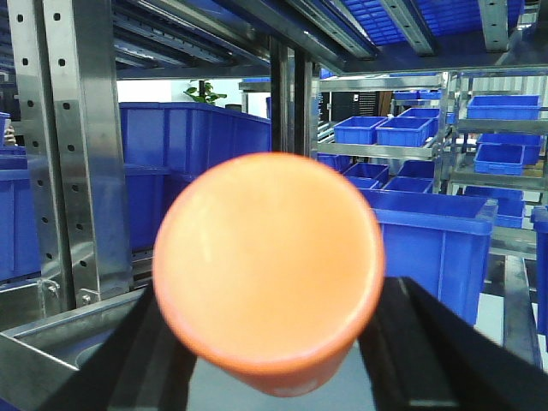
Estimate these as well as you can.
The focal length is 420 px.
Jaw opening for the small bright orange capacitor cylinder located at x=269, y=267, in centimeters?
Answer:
about 4.4 cm
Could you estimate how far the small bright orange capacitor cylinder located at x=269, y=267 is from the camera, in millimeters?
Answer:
about 80 mm
